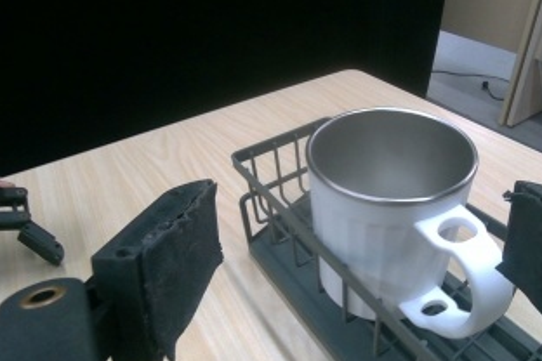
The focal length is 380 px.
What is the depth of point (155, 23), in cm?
83.3
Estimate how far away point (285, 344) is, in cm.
26.7
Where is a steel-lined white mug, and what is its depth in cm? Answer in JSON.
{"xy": [391, 158], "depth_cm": 23.9}
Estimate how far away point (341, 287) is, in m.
0.22
